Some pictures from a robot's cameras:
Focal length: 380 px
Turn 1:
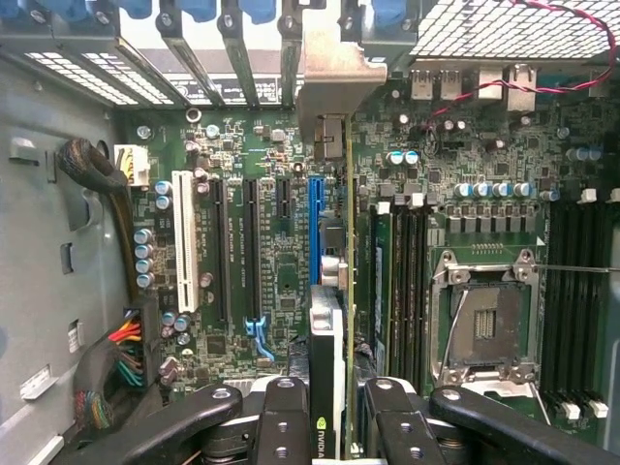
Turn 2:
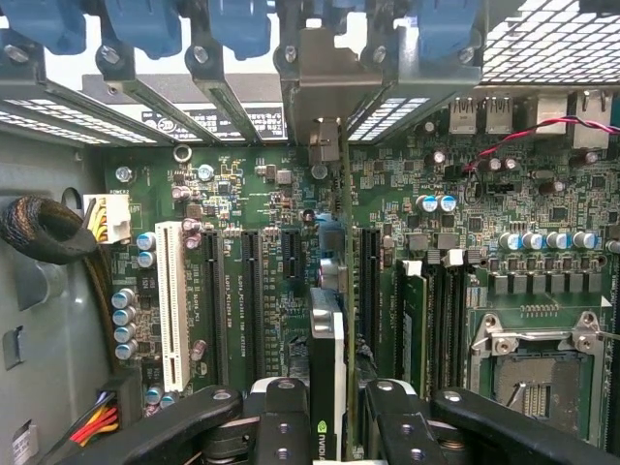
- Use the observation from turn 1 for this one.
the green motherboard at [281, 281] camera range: 9.8 inches
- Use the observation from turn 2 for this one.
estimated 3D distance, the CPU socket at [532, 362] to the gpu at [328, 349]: 5.8 inches
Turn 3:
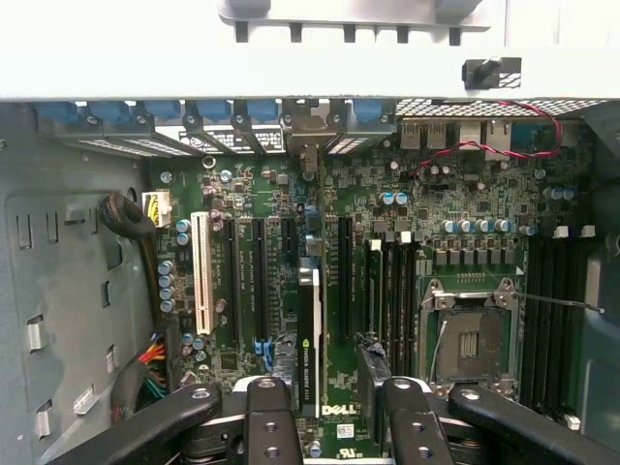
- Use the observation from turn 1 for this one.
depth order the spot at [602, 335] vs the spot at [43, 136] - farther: The spot at [602, 335]
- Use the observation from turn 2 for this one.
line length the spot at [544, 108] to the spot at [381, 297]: 4.7 inches
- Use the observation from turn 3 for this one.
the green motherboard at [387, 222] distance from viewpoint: 10.9 inches
